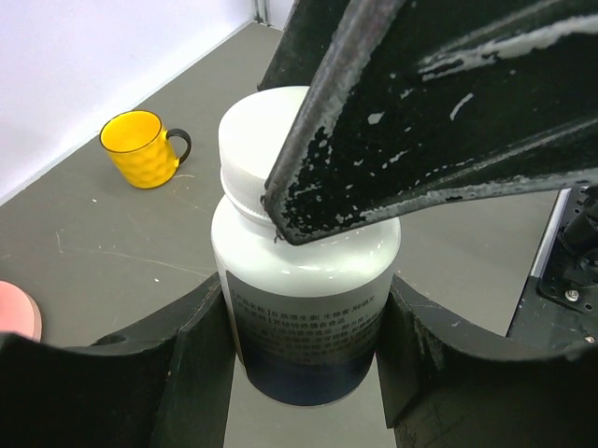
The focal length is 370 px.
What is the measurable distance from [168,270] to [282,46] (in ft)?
1.482

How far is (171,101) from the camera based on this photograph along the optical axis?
696 mm

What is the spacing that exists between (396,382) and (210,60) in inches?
31.77

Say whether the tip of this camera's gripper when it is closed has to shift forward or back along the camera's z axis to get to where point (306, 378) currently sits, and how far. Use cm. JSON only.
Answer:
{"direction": "back", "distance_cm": 4.5}

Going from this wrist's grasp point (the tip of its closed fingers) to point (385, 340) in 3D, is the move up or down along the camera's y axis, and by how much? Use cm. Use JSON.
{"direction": "down", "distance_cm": 1.8}

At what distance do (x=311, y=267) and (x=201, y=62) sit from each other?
2.635 feet

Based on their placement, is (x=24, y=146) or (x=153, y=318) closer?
(x=153, y=318)

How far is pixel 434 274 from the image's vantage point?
47.2 centimetres

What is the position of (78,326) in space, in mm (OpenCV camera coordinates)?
(-280, 126, 448)

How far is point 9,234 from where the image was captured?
531 mm

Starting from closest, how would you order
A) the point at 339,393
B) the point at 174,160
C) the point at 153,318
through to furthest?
the point at 153,318 → the point at 339,393 → the point at 174,160

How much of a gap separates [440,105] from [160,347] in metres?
0.062

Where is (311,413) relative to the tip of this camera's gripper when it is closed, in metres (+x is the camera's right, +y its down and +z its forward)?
(0.007, 0.182, 0.239)

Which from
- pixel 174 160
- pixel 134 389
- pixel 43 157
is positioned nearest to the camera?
pixel 134 389

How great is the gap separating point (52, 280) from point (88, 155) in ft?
0.778

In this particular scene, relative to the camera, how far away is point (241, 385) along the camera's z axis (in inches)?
15.94

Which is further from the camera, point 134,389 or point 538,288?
point 538,288

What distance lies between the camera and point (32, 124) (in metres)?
0.585

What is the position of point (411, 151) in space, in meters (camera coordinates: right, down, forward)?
(0.017, -0.011, 0.057)

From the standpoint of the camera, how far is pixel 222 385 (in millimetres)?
111

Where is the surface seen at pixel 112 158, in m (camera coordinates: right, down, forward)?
(-0.272, -0.094, 0.515)

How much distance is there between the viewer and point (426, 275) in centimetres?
47.1

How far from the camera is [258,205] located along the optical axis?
7.3cm

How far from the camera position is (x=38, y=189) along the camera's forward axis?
1.902 ft

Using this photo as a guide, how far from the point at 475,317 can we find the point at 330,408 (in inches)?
8.00

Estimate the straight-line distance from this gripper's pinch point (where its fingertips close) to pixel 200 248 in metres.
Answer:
0.385
